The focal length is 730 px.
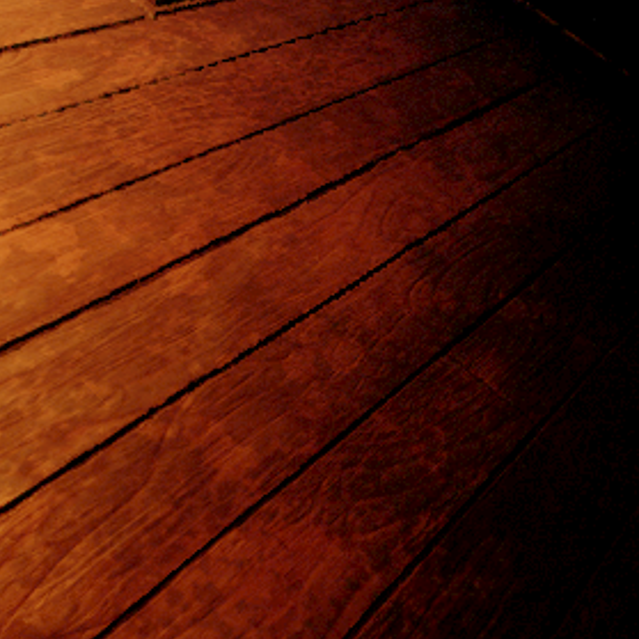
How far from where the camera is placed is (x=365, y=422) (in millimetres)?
1376

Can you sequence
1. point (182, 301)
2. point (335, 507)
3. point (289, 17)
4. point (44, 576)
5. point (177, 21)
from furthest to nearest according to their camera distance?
point (289, 17) > point (177, 21) > point (182, 301) > point (335, 507) > point (44, 576)

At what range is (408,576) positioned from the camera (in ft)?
3.98

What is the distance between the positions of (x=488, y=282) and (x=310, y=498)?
685 millimetres

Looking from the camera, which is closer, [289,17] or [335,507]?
[335,507]

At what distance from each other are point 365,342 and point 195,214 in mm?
462

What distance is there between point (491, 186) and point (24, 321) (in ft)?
3.70

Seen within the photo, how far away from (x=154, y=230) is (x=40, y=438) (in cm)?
49

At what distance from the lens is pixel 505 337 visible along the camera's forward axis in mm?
1569

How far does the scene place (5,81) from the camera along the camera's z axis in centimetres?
178

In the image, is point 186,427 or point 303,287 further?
point 303,287

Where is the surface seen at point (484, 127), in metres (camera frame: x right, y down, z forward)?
(0.48, -0.56, 2.05)

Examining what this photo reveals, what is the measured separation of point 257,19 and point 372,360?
1195mm

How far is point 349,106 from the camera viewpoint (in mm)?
1983

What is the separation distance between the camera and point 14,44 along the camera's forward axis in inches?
73.5

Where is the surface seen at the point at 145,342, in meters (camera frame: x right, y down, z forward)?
(-0.30, 0.04, 1.42)

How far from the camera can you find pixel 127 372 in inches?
54.0

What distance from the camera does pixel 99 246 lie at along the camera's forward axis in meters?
1.54

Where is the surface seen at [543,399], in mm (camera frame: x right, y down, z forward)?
(473, 168, 1481)

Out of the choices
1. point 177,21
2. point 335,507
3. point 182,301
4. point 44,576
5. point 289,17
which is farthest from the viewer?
point 289,17

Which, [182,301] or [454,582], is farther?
[182,301]

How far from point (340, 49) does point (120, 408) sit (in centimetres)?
131

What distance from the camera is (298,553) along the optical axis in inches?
47.5
